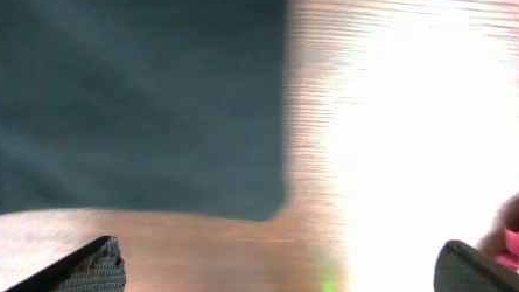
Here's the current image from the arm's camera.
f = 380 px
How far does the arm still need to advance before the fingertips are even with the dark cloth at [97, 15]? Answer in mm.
The dark cloth at [97, 15] is 78 millimeters ahead.
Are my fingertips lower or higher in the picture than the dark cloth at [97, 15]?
The fingertips are lower in the picture.
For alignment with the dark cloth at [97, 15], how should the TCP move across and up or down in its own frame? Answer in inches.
Move 2.8 inches left and 1.8 inches up.
